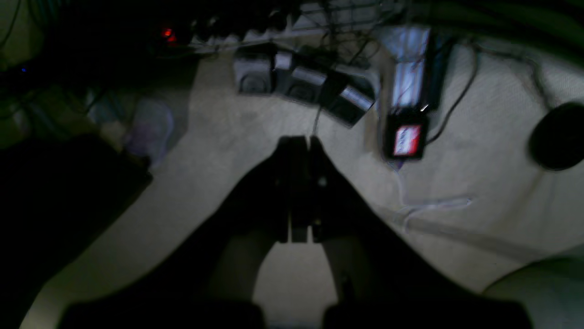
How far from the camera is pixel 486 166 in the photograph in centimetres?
27.9
